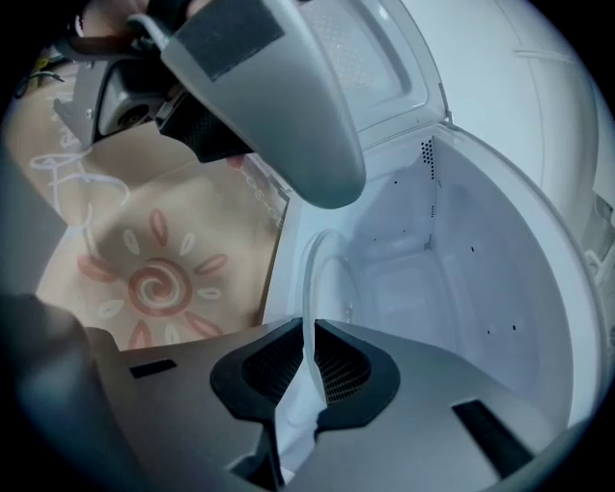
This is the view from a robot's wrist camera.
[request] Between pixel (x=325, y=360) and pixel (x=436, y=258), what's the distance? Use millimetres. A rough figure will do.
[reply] 306 mm
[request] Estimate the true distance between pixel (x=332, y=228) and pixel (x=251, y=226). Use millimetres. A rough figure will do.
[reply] 127 mm
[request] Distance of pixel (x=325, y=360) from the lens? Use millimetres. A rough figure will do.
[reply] 89 mm
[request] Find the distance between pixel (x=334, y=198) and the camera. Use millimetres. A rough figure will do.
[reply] 64 mm
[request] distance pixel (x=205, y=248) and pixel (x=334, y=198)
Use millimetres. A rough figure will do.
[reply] 115 mm
